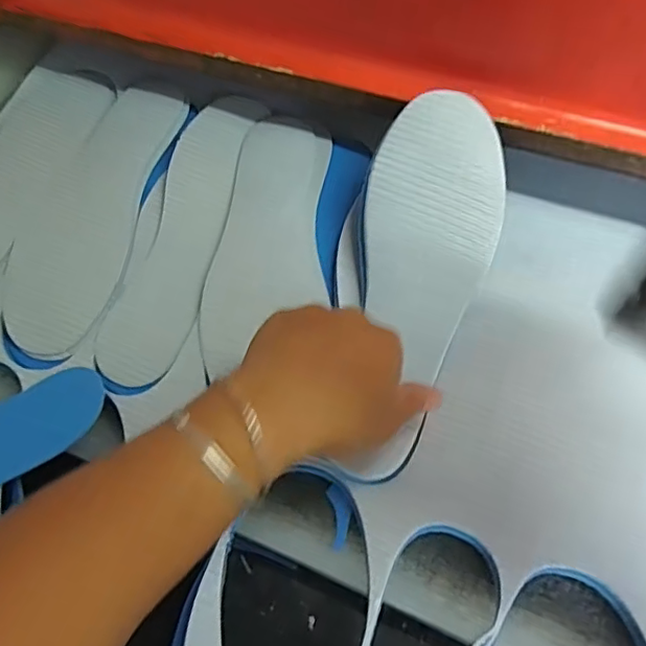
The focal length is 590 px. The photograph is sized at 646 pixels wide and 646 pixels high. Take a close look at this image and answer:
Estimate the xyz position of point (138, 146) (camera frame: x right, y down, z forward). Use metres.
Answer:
(-0.162, -0.155, 0.498)

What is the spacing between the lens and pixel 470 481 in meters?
0.406

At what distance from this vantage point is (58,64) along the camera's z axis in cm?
53.9

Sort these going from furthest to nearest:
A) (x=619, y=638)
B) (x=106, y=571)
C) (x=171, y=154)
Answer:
(x=171, y=154) → (x=619, y=638) → (x=106, y=571)

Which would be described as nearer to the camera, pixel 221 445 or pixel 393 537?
pixel 221 445

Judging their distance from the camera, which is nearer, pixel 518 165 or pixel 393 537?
pixel 393 537

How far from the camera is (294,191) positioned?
480 mm

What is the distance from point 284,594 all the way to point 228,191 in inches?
11.92

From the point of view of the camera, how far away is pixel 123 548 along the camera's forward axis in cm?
27.2

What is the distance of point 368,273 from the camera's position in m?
0.435

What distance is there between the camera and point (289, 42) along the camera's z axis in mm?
440

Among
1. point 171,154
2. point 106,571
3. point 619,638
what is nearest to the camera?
point 106,571

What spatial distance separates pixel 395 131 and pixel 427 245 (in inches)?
3.35

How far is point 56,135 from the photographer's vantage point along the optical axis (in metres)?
0.502

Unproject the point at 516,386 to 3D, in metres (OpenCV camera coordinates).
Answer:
(0.131, 0.042, 0.424)

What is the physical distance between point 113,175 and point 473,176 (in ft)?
0.962

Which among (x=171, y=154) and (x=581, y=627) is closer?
(x=581, y=627)

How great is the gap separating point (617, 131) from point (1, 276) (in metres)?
0.461

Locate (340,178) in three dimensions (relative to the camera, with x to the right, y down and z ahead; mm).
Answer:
(13, -120, 486)

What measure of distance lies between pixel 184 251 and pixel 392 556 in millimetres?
261

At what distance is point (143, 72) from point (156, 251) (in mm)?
184

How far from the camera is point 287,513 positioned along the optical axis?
0.401m

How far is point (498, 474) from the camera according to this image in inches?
16.15
